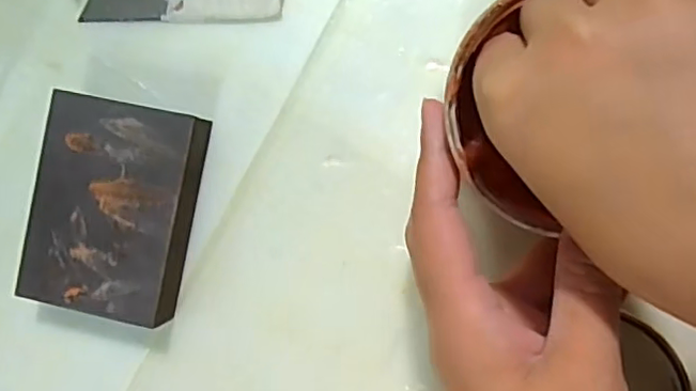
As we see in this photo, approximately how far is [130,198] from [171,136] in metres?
0.034

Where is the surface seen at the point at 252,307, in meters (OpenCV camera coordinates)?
(-0.045, 0.053, 0.306)

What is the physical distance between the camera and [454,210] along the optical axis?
0.705 ft

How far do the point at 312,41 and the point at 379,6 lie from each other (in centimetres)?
3.4

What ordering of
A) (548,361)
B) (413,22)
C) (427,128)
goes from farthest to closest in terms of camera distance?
(413,22) → (427,128) → (548,361)

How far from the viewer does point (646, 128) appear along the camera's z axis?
0.502 feet

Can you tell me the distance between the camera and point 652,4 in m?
0.155

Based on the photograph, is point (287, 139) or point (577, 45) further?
point (287, 139)

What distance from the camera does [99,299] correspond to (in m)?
0.287

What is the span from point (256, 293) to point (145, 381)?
71 mm

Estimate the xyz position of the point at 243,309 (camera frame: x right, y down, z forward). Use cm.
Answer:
(-5.0, 5.4, 30.7)

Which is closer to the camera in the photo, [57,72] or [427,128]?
[427,128]

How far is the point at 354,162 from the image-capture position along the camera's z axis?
299 millimetres

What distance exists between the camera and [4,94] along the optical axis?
318 millimetres

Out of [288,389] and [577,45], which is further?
[288,389]

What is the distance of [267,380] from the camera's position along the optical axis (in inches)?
12.06

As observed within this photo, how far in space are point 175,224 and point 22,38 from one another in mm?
130

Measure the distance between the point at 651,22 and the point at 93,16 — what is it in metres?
0.259

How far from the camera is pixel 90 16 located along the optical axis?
1.032 ft

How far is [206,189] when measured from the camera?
308mm

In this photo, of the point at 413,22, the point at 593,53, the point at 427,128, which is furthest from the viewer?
the point at 413,22

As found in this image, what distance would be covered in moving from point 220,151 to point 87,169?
0.199ft

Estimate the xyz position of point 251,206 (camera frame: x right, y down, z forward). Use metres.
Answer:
(-0.045, 0.005, 0.303)
